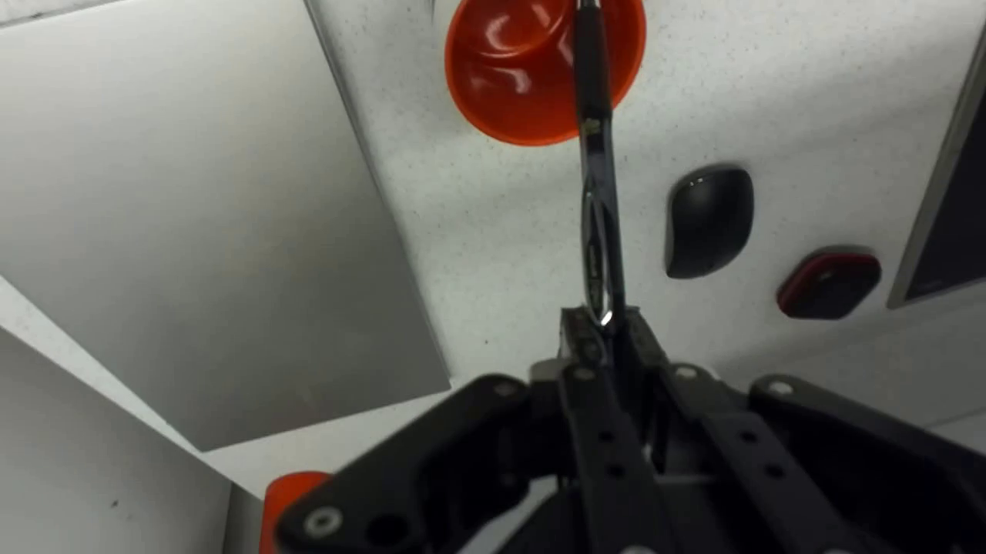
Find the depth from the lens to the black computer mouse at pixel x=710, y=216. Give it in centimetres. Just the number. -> 41.1
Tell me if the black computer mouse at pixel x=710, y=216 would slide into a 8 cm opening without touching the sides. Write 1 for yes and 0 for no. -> 1
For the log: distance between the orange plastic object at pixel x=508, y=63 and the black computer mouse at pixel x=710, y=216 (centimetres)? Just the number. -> 19.4
